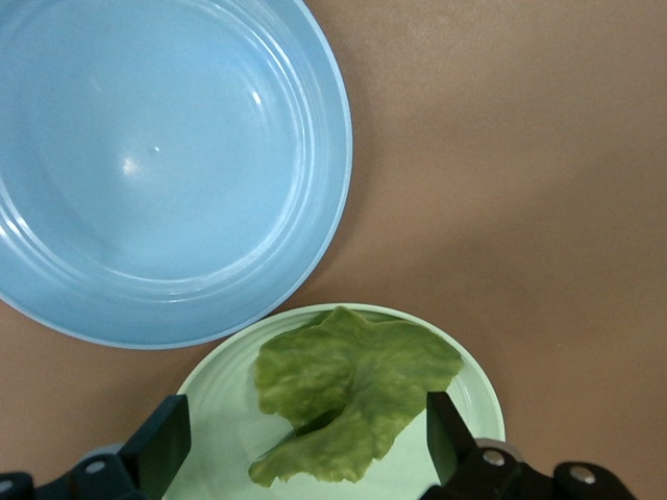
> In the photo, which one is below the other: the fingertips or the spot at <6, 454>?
The spot at <6, 454>.
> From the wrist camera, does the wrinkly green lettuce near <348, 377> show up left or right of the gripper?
Right.
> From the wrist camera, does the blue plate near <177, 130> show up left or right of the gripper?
Left.
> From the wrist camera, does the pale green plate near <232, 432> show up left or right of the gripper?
Left.
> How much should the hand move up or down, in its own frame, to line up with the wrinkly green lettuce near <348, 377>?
2 cm down.
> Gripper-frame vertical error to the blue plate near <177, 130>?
12 cm up.
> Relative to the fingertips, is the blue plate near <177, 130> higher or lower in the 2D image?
Higher.
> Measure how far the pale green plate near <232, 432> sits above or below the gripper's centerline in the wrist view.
6 cm down.
